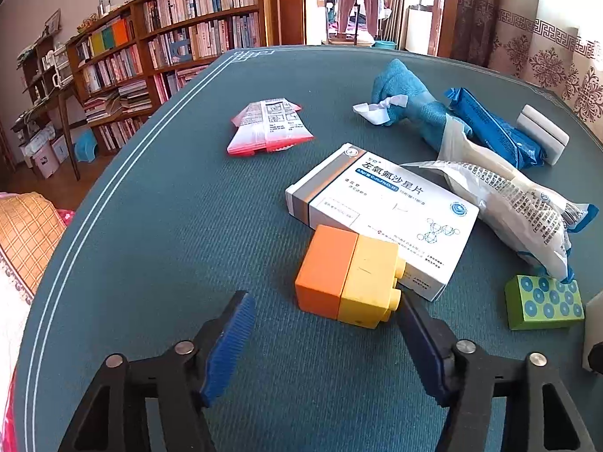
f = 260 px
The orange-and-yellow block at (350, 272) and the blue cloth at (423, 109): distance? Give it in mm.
Just about 162 mm.
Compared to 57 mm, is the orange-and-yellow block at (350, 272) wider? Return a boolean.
False
